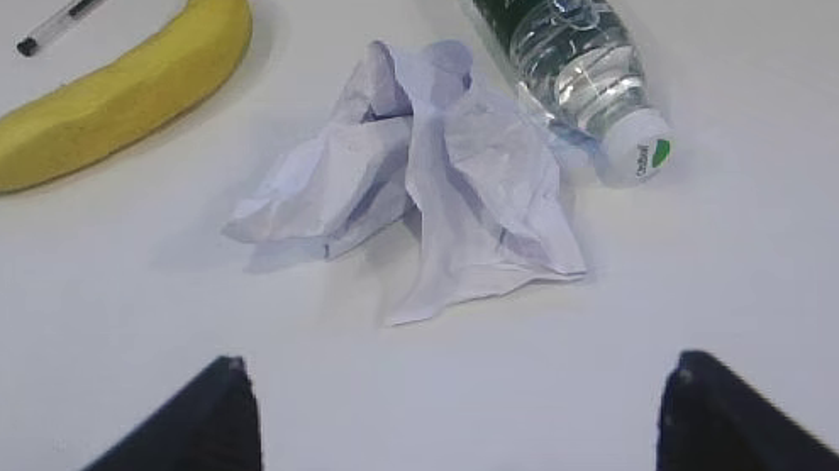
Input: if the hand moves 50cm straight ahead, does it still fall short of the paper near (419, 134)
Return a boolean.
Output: False
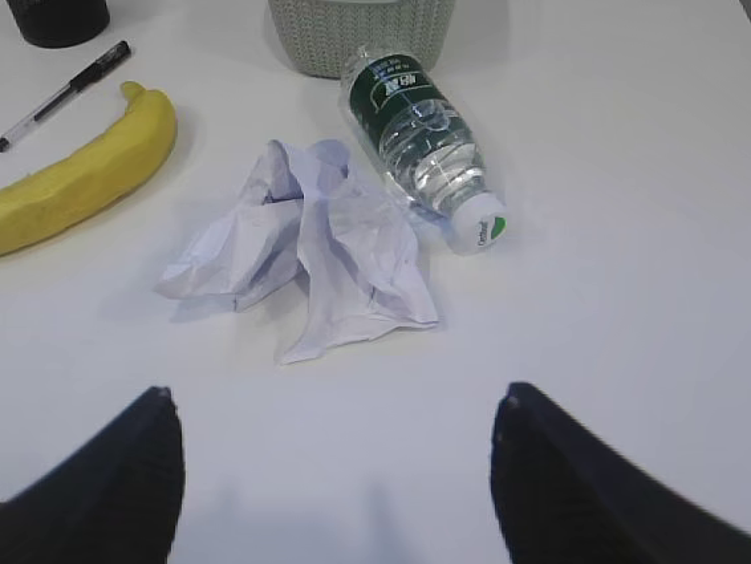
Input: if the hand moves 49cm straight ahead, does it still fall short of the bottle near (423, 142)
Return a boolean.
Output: False
